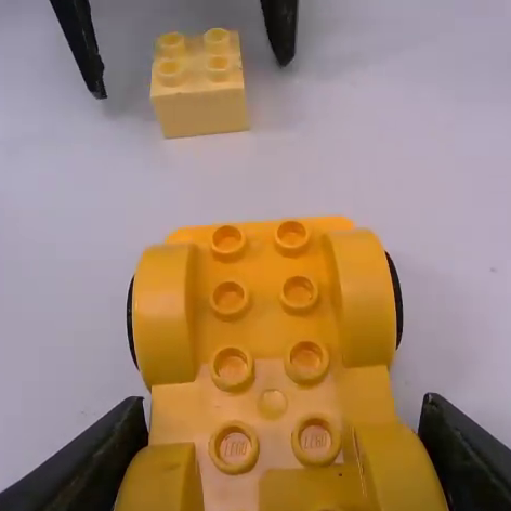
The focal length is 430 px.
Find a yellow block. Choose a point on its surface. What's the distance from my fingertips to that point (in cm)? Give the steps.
Where the fingertips would meet: at (285, 420), depth ≈ 9.5 cm
Yellow block: at (198, 87), depth ≈ 14.3 cm
Ahead = object depth − fingertip depth = 14.3 − 9.5 = 4.8 cm
Right of the fingertips ≈ -2.9 cm
Down from the fingertips ≈ -9.5 cm
Distance = √(ahead² + right² + down²) = √(4.8² + (-2.9)² + (-9.5)²) = 11.0 cm
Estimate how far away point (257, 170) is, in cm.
14.8
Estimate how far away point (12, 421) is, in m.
0.108
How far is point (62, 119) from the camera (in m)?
0.166
